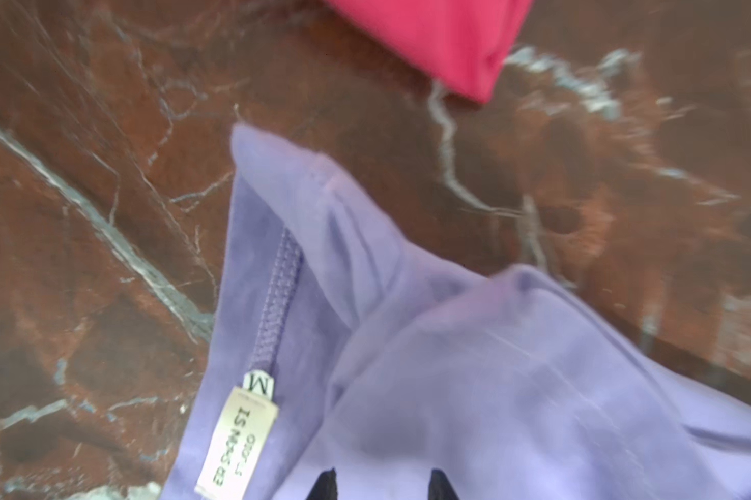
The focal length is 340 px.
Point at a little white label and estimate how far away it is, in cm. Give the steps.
Pixel: (246, 420)
Endpoints: (211, 438), (259, 457)
Size in pixels = sqrt((259 - 211)^2 + (457 - 438)^2) = 52 px
Physical size: about 1.7 cm
Distance from the camera = focal length * physical size / size in pixels = 340 * 1.7 / 52 = 11.1 cm
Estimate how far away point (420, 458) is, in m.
0.119
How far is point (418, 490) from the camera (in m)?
0.120
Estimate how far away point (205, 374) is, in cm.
11.5
